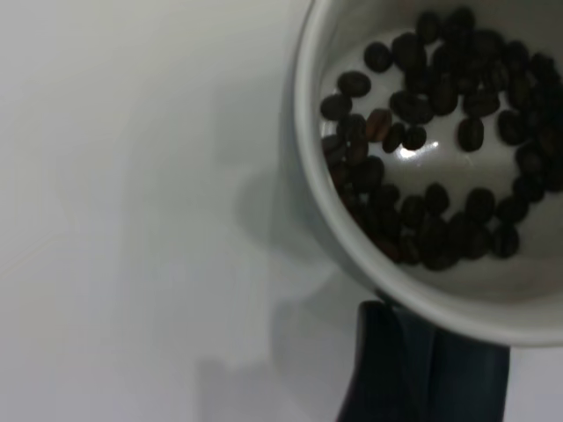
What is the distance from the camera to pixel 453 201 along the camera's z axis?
0.191 metres

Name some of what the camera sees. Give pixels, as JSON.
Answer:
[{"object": "grey cup", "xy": [328, 218]}]

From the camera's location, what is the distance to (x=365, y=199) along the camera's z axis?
19.1 cm

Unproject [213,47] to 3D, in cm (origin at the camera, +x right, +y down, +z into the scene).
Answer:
(-2.6, -6.1, 19.3)

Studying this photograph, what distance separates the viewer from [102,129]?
198mm

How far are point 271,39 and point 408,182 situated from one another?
0.070 metres

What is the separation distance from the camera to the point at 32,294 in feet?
0.662

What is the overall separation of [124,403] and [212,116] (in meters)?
0.108

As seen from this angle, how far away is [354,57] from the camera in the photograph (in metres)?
0.189

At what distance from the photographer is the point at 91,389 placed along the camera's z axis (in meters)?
0.199

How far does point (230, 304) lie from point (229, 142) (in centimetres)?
5.7

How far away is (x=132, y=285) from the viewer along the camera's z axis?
0.198 meters

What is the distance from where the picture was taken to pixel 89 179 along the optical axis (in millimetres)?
199

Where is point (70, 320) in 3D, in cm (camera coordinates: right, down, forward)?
(-8.0, 3.8, 20.1)

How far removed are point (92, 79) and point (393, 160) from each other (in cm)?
11.3
